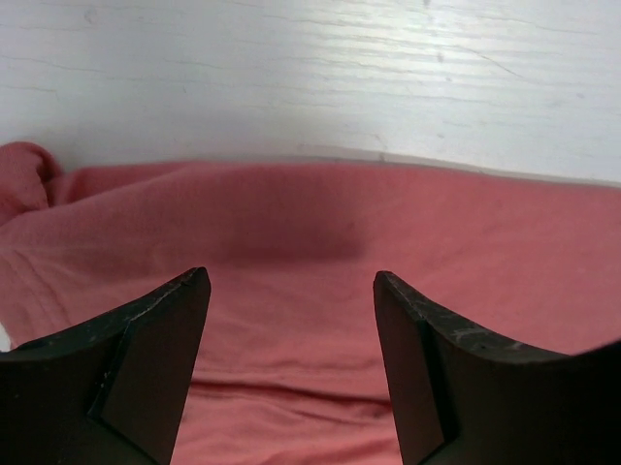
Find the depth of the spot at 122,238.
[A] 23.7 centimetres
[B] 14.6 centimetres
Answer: B
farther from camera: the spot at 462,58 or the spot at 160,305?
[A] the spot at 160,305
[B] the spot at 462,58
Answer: B
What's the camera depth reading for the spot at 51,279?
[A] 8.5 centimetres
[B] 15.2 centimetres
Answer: B
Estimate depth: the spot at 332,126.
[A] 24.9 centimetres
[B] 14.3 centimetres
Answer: B
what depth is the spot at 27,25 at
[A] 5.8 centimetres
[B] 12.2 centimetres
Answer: B
